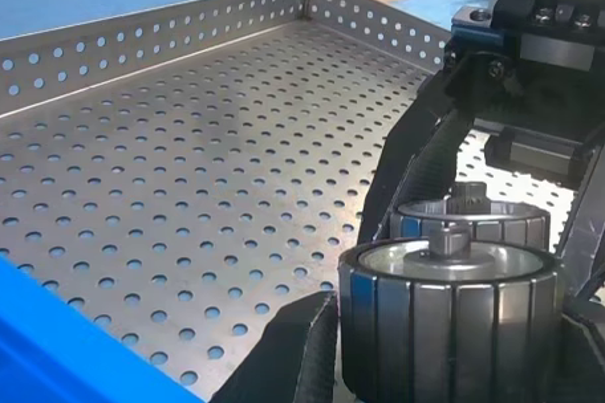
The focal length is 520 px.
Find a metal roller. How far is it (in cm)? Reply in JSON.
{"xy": [451, 314], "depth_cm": 8.5}
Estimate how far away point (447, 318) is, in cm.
8.6
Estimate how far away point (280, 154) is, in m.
0.327
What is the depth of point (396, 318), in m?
0.089
